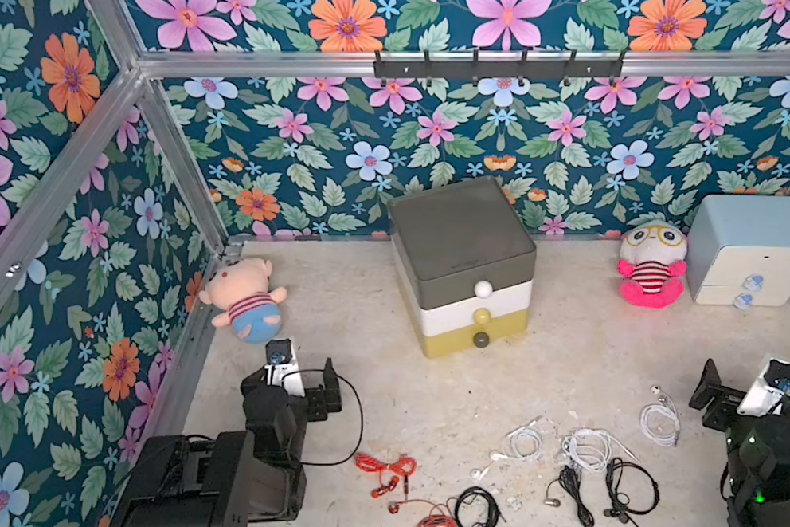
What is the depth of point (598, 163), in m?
1.13
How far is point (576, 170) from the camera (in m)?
1.14
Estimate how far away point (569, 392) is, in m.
1.00
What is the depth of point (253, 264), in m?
1.10
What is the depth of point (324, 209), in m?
1.21
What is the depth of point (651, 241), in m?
1.12
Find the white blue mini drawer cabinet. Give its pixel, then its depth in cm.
(729, 252), 100.5 cm
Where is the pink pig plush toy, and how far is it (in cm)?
(239, 286), 105.9 cm
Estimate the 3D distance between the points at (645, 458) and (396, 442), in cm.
39.9
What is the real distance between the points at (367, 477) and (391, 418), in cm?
10.7
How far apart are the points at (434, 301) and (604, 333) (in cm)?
35.2
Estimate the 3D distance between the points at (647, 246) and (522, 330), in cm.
29.4
